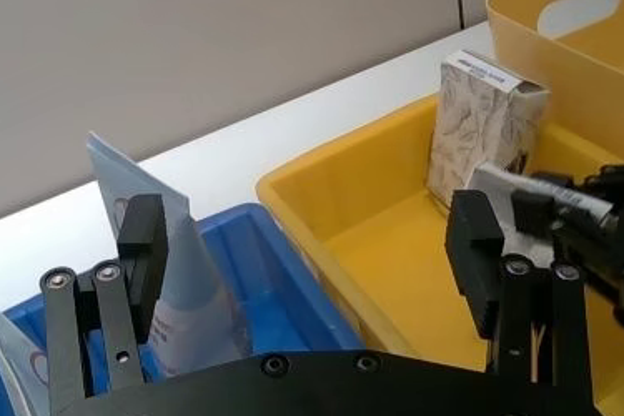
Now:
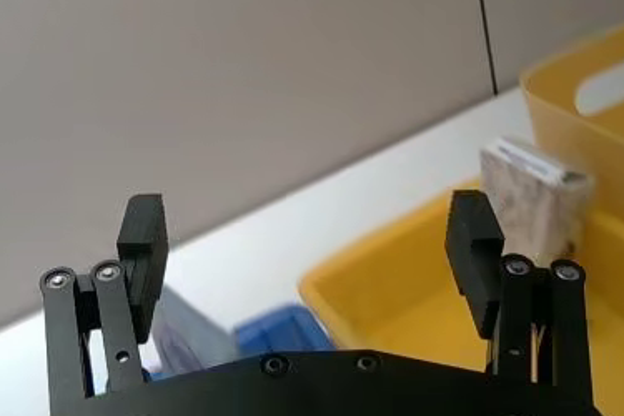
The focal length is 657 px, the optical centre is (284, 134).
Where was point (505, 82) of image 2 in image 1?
[472, 15]
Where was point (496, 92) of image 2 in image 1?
[463, 24]
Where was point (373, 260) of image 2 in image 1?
[331, 166]
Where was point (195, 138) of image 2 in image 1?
[160, 49]
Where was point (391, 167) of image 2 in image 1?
[355, 90]
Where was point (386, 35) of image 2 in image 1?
out of view
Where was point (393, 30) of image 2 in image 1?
out of view
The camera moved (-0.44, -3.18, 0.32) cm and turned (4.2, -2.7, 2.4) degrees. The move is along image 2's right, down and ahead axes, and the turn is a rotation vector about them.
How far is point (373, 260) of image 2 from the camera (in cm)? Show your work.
Same point in image 1: (331, 166)
Lens distortion: small
Without the rotation = (331, 166) rotated by (-4.2, 2.7, -2.4) degrees = (365, 212)
Parallax in y = 212 - 260 = -48 px
Pixels from centre = 212 - 134 = 78 px
Depth = (focal length × move down - pixels from centre × move ahead) / parallax = (657 × (-3.18) - 78 × 0.32) / (-48) = (-2089.26 - 24.96) / (-48) = -2114.22 / (-48) = 44.0 cm
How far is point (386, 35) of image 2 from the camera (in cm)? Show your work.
Same point in image 1: out of view, so can't triangulate
Estimated depth ≈ 62.5 cm
